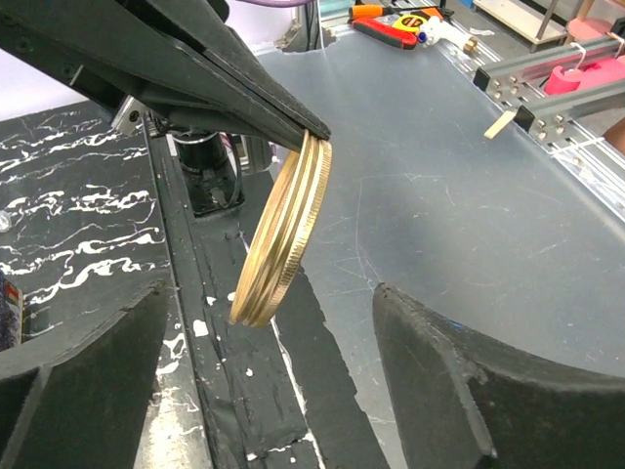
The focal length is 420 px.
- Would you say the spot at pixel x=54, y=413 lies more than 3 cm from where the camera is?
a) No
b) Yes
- b
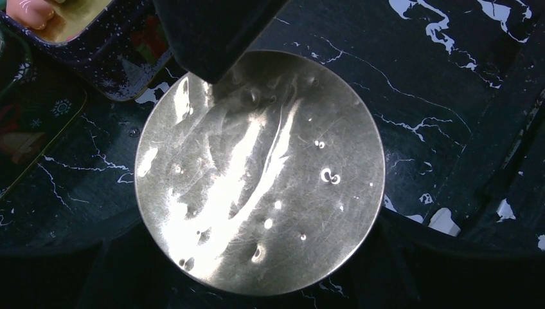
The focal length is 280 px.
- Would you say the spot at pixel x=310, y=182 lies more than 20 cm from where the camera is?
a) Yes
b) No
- b
